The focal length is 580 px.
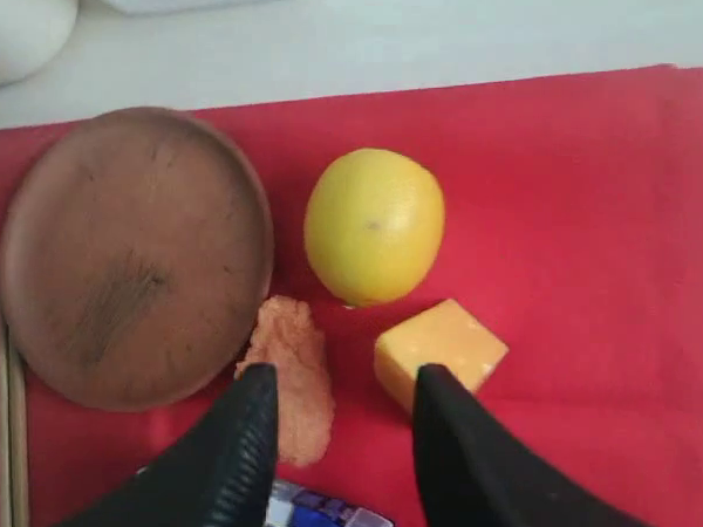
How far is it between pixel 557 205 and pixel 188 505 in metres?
0.213

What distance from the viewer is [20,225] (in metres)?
0.300

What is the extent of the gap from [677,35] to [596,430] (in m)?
0.172

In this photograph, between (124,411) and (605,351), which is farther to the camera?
(124,411)

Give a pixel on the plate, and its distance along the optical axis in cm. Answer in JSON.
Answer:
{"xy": [129, 257], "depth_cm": 28.8}

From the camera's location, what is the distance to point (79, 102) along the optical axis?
12.49 inches

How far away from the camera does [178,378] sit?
26.7 centimetres

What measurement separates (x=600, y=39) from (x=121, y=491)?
267 mm

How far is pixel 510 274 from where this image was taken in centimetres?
24.9

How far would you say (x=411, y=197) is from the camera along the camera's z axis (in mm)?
216

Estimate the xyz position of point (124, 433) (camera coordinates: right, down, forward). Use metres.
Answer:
(-0.110, 0.082, 0.283)

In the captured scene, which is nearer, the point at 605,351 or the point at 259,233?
the point at 605,351

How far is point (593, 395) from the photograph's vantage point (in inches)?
9.29

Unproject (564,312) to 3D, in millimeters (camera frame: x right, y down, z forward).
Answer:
(88, 20, 242)

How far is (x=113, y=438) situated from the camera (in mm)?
284

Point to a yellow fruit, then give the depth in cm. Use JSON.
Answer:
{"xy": [376, 226], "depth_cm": 21.0}

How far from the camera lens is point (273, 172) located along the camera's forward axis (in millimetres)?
279

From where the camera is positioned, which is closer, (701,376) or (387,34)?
(701,376)

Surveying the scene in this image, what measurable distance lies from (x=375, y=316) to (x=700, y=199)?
13.9 cm
